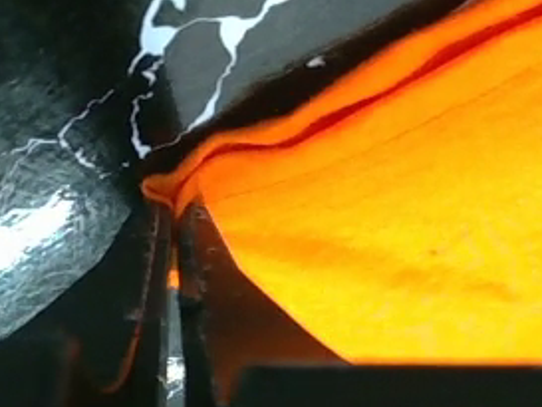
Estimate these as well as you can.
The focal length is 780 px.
Question: Of pixel (529, 318) and pixel (36, 396), which has the smaller depth? Tell me briefly.
Answer: Pixel (36, 396).

Question: Is pixel (425, 219) or is pixel (211, 54) the farther one from the camera? Answer in a sentence.
Answer: The more distant is pixel (425, 219).

Question: Pixel (276, 80) and pixel (386, 153): distance? Tell me briefly.
Answer: Roughly 1.3 inches in a straight line.

Question: Is pixel (251, 195) nearer than 3 inches to the camera or not? (yes/no)
Answer: no

